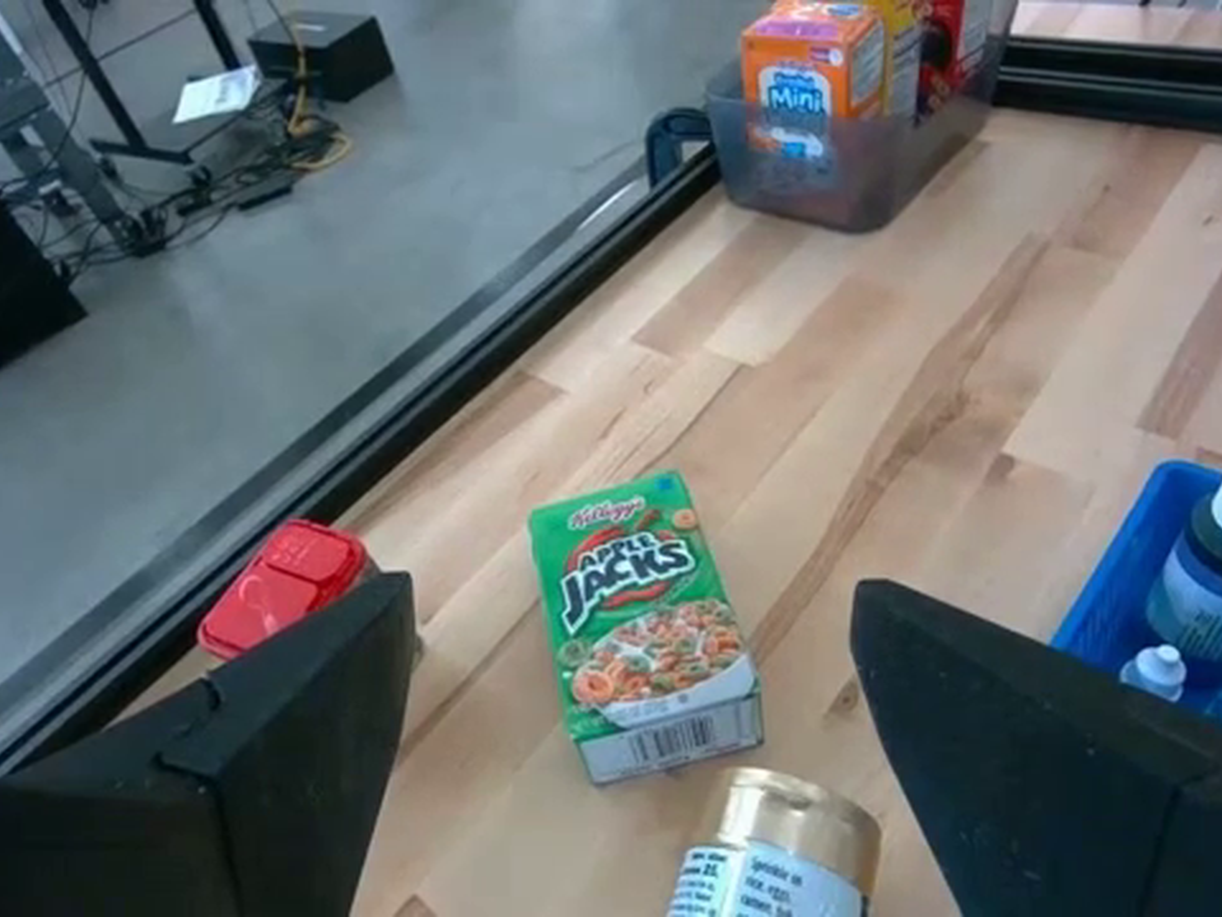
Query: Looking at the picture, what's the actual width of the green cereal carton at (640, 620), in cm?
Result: Roughly 7.4 centimeters.
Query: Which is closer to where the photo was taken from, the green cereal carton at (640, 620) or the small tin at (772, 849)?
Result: The small tin.
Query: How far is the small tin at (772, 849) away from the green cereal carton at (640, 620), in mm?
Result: Roughly 106 millimeters.
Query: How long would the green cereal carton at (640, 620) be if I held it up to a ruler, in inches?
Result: Roughly 5.0 inches.
